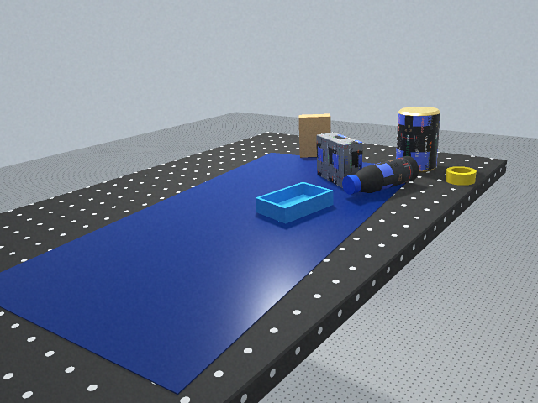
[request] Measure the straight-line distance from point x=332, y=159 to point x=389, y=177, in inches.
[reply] 4.2 in
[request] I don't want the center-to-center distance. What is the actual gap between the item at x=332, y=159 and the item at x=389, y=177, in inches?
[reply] 0.4 in
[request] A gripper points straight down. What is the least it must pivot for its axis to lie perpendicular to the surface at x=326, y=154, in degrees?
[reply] 90°
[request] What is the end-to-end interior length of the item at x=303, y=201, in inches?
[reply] 3.6 in
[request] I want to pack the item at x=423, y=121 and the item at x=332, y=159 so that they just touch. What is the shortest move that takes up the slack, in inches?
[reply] 4.2 in
